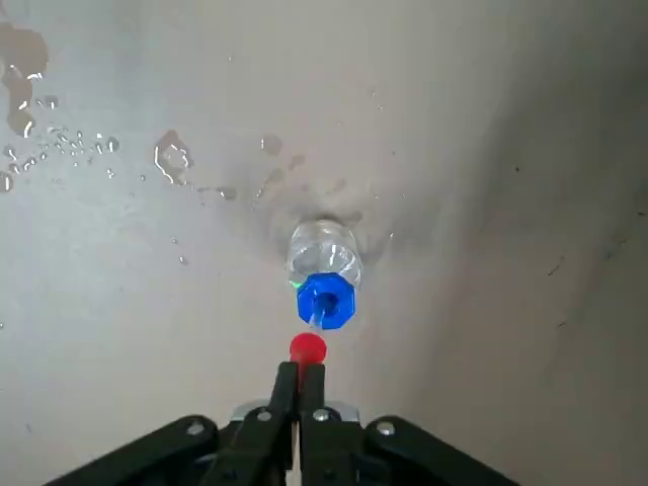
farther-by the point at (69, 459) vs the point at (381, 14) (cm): 11.4
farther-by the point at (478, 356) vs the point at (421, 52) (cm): 7.9
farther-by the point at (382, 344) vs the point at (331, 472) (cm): 29.0
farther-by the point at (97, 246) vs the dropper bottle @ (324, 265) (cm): 6.6
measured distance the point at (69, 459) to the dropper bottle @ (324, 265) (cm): 36.0
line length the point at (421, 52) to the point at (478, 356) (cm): 27.6
